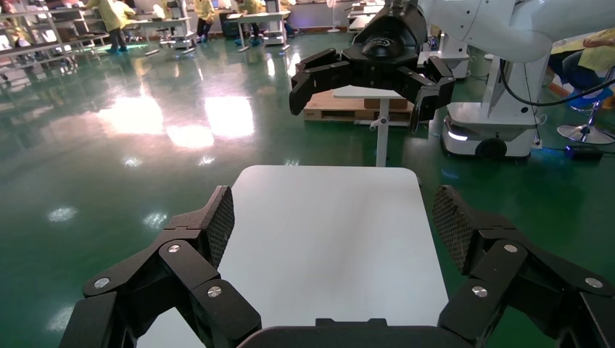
farther from camera: the surface at <479, 243> than the surface at <409, 274>? (yes/no)
no
